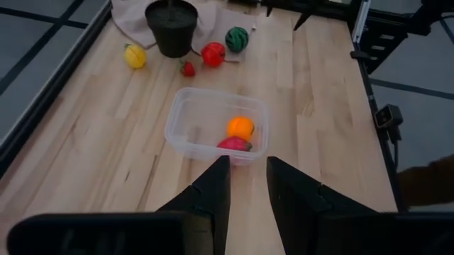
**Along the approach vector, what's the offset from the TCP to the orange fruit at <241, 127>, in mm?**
Roughly 323 mm

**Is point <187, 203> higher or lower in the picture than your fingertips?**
Lower

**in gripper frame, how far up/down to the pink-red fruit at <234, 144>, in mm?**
113 mm down

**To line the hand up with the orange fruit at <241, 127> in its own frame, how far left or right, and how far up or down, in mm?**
14 mm right, then 93 mm down

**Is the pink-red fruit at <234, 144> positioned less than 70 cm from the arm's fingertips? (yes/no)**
Yes

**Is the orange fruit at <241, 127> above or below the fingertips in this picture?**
Above

